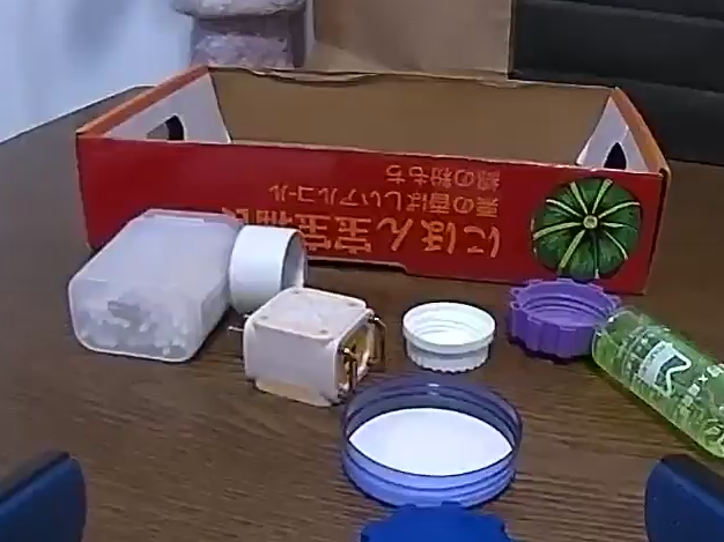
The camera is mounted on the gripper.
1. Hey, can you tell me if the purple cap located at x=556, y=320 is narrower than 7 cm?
yep
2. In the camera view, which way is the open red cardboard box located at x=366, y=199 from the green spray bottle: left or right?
left
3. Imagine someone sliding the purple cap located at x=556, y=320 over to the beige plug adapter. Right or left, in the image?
left
